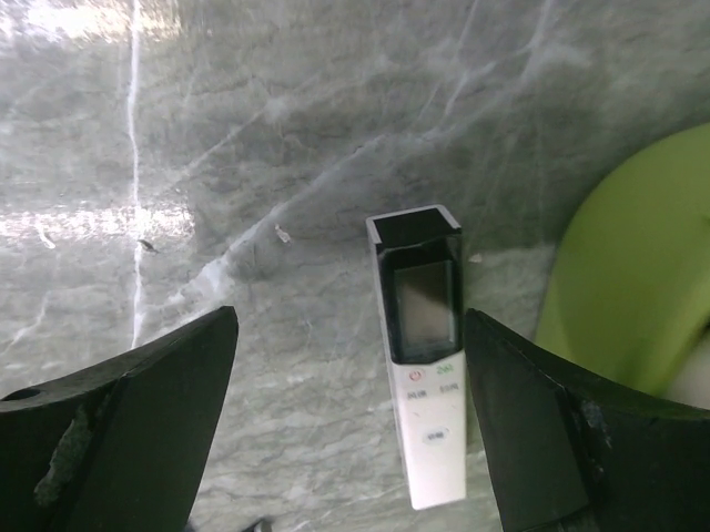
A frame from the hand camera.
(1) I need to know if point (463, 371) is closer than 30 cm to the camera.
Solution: Yep
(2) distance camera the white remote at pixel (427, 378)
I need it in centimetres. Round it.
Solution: Roughly 17 cm.
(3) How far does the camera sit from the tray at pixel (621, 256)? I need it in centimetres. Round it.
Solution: Close to 13 cm.
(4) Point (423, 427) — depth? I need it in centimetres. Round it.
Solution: It's roughly 18 cm from the lens.
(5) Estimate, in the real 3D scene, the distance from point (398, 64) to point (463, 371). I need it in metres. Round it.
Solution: Best guess: 0.11 m.
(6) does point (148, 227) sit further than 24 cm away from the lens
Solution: Nope
